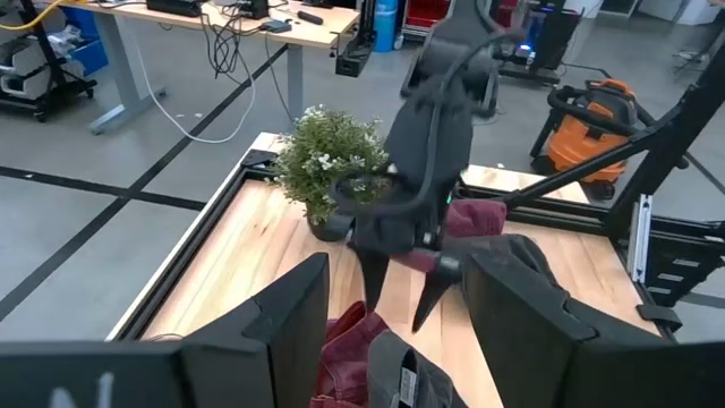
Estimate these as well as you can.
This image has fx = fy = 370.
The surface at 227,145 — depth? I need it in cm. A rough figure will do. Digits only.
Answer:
243
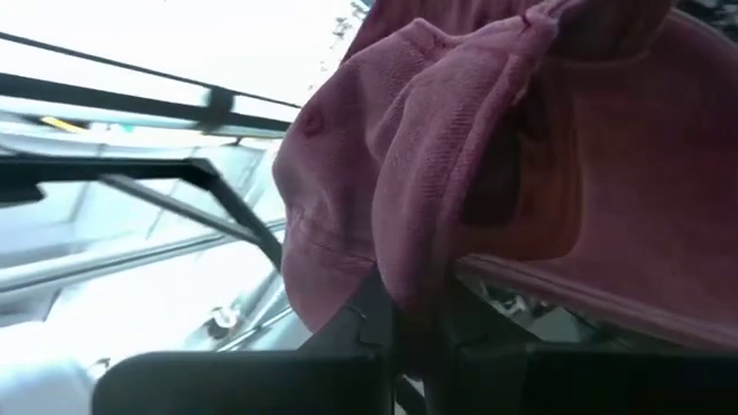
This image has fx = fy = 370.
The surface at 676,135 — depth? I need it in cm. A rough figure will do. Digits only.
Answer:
14
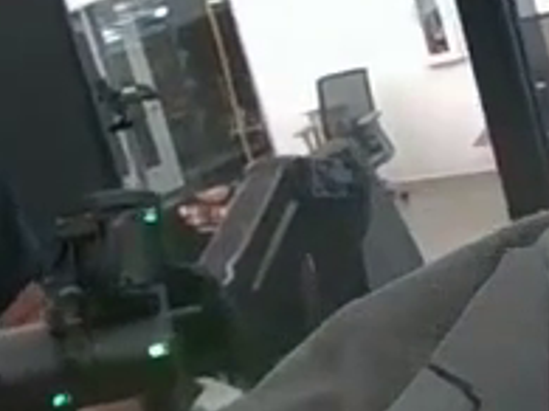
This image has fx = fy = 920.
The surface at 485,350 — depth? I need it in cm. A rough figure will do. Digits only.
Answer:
8
